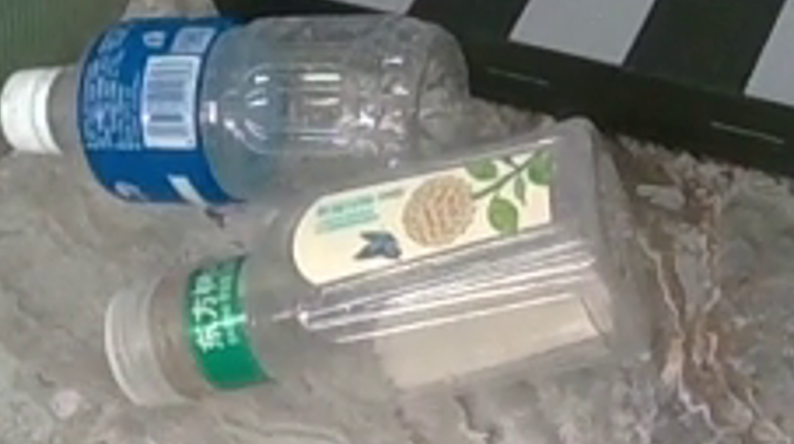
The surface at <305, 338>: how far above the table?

Its height is 4.8 centimeters.

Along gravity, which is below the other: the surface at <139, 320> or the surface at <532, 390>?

It's the surface at <532, 390>.

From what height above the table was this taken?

The camera is at 37.0 centimeters.

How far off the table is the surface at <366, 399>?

It's 0.0 centimeters up.

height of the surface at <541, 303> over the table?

It's 5.1 centimeters up.

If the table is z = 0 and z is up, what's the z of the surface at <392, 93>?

It's 5.8 centimeters up.

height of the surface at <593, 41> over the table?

Its height is 4.2 centimeters.

